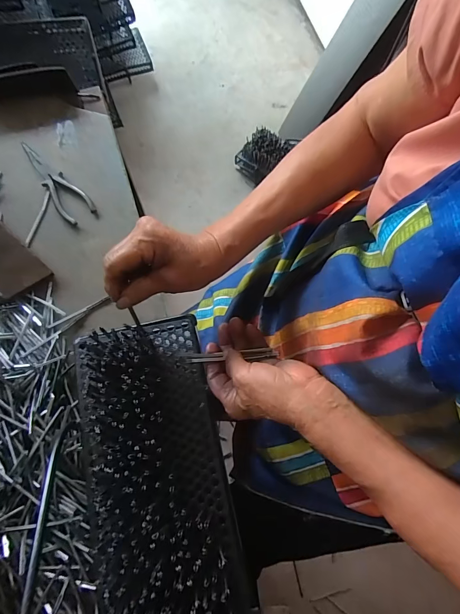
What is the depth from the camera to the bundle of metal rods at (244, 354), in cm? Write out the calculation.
Edge pixels: (178, 360), (275, 352)
Physical span across the line of sight: about 10.9 cm
Span in pixels = sqrt((275 - 178)^2 + (360 - 352)^2) = 97 px
Focal length: about 330 px
Depth = focal length * physical span / span in pixels = 330 * 10.9 / 97 = 37.1 cm
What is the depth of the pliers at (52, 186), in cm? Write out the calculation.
Edge pixels: (22, 142), (97, 217)
Physical span across the line of sight: about 17.5 cm
Span in pixels = sqrt((97 - 22)^2 + (217 - 142)^2) = 106 px
Depth = focal length * physical span / span in pixels = 330 * 17.5 / 106 = 54.5 cm
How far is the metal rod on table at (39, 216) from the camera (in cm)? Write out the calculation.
Edge pixels: (49, 191), (27, 247)
Physical span across the line of sight: about 9.7 cm
Span in pixels = sqrt((49 - 27)^2 + (247 - 191)^2) = 60 px
Depth = focal length * physical span / span in pixels = 330 * 9.7 / 60 = 53.3 cm
